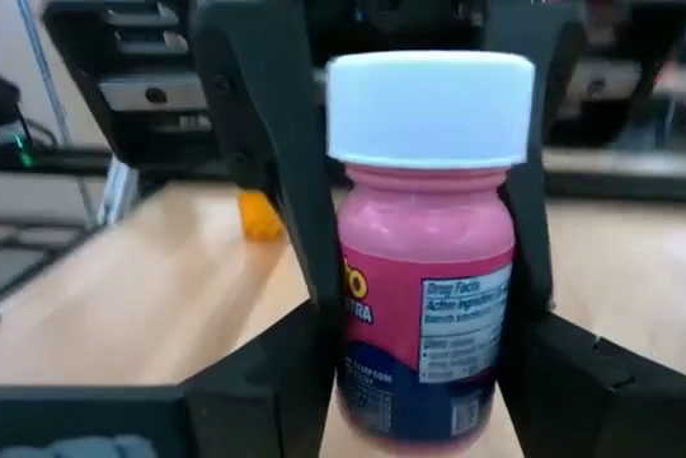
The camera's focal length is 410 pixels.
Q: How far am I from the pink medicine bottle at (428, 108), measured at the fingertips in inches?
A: Approximately 2.3 inches.
